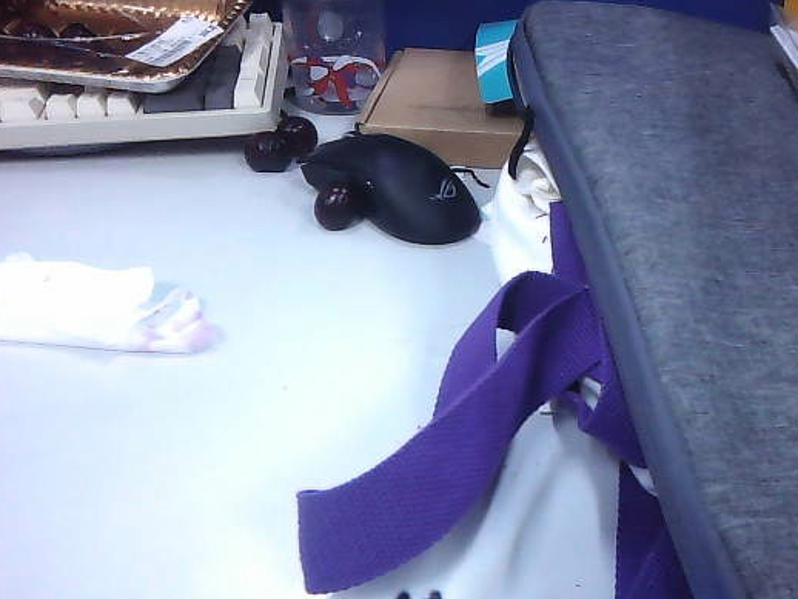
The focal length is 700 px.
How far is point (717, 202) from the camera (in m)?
0.269
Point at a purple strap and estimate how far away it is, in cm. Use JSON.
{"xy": [362, 525], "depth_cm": 20.4}
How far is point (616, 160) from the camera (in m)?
0.289
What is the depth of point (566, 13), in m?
0.402
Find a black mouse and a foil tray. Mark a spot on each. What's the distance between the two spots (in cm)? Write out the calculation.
Black mouse: at (418, 199), depth ~ 40.6 cm
Foil tray: at (133, 10), depth ~ 51.9 cm
Difference in the image plane ~ 27.3 cm
Depth difference = 51.9 - 40.6 = 11.3 cm
Distance = sqrt(difference in the image plane**2 + depth difference**2) = sqrt(27.3**2 + 11.3**2) = 29.5 cm
